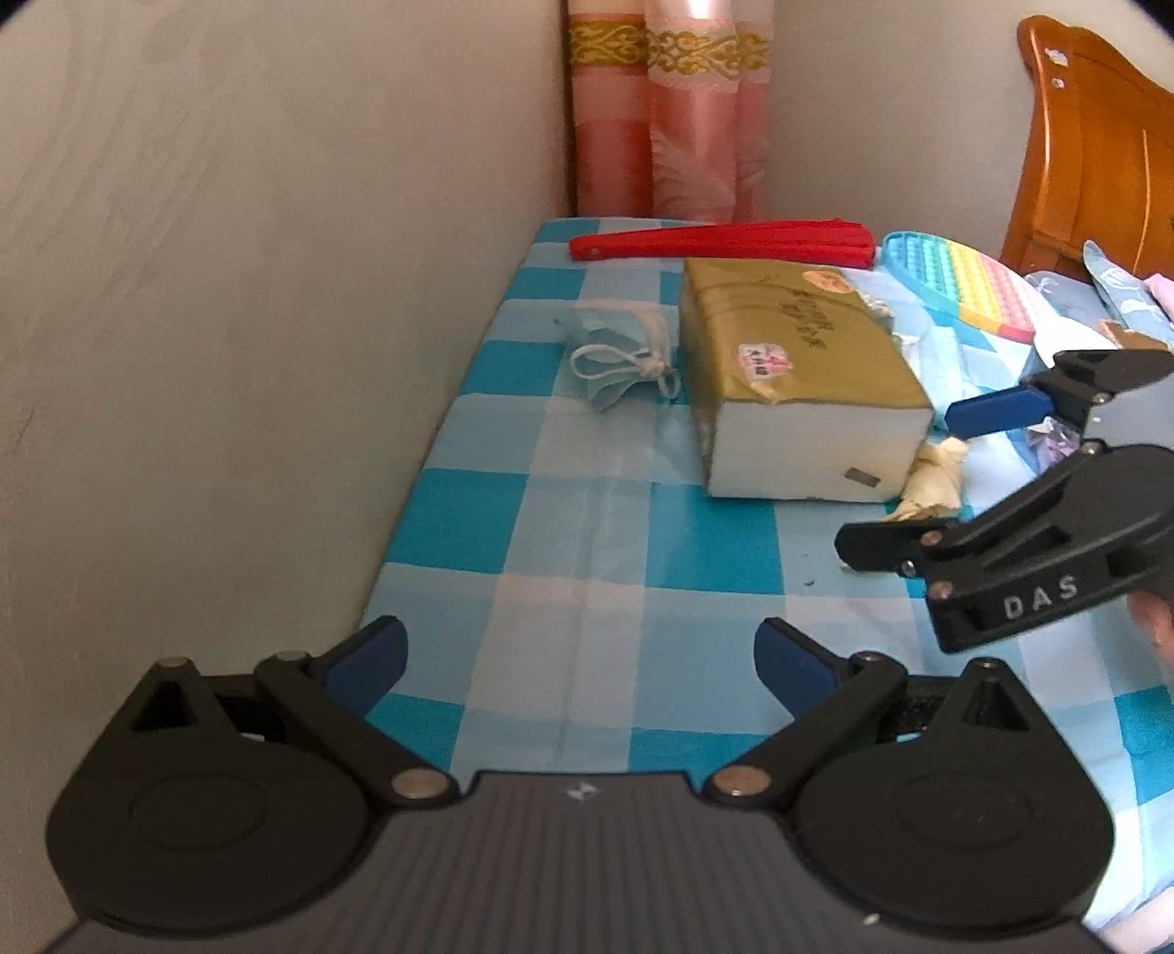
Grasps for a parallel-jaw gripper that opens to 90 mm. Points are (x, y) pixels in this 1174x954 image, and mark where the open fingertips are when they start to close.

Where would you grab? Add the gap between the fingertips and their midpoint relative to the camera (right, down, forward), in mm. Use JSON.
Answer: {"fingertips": [[555, 338], [615, 416]], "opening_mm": 80, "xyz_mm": [0, -63, 280]}

